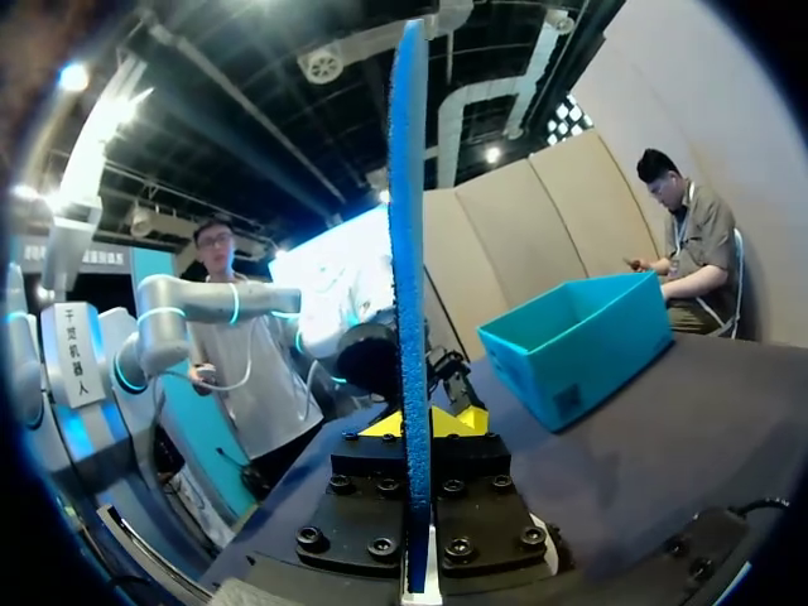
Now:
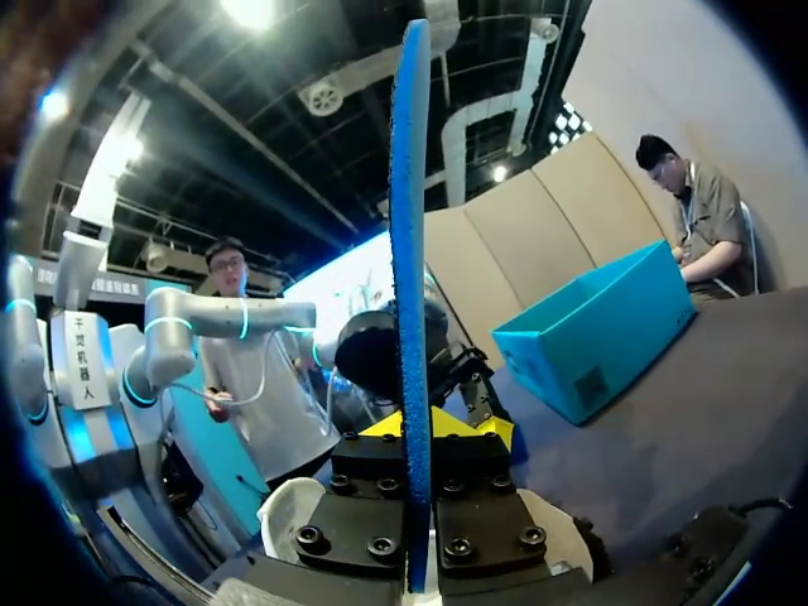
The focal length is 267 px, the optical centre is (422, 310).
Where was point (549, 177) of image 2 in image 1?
[545, 169]
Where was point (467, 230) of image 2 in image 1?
[457, 213]
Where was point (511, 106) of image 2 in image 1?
[513, 91]
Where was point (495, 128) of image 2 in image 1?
[493, 109]
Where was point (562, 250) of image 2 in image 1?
[549, 241]
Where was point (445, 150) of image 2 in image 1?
[440, 127]
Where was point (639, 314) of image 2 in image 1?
[619, 340]
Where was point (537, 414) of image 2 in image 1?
[514, 411]
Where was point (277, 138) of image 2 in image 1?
[271, 103]
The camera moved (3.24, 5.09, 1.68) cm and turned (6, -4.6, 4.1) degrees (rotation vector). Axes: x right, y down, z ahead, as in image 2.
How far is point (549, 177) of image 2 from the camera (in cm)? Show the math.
Match in image 1: (545, 169)
Lens distortion: too large to triangulate
Estimated depth ≈ 206.3 cm
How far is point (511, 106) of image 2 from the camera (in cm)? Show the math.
Match in image 1: (513, 91)
Lens distortion: too large to triangulate
Estimated depth ≈ 402.9 cm
